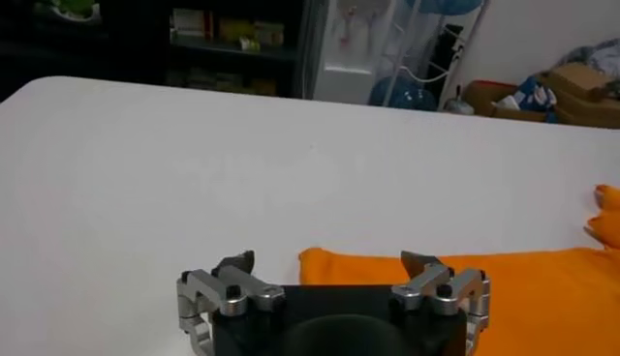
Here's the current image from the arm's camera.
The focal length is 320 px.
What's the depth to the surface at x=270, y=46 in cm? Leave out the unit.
155.1

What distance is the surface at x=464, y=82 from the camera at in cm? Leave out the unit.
209.1

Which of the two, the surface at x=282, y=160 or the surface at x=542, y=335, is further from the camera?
surface at x=282, y=160

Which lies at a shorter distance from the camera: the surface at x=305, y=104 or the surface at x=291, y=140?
surface at x=291, y=140

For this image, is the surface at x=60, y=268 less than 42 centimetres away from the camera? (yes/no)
Yes

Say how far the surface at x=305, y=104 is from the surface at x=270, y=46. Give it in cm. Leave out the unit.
124.6

